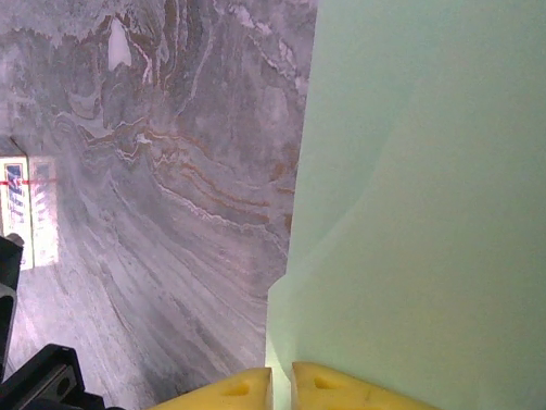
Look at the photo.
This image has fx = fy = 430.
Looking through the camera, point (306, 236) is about 3.6 inches away.
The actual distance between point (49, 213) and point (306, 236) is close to 9.1 inches.
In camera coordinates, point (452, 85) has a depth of 2.4 inches.
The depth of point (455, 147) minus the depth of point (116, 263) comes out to -4.9 inches.
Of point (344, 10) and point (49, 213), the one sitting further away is point (49, 213).
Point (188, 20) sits 4.7 inches from the camera.
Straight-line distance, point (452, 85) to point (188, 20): 3.3 inches.
